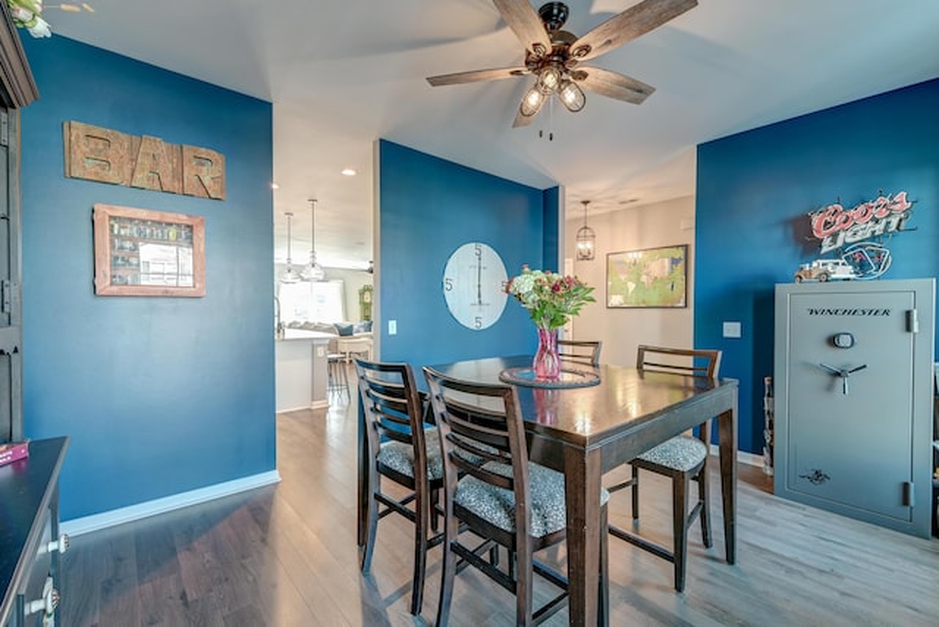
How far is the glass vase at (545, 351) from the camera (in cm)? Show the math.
Endpoints: (551, 329), (545, 380)
Real size ≈ 25.2 cm
Size in the image = √((551 − 545)² + (380 − 329)²) = 51 px
Focal length ≈ 410 px
Distance from the camera = focal length × real size / size in the image = 410 × 25.2 / 51 = 202.6 cm
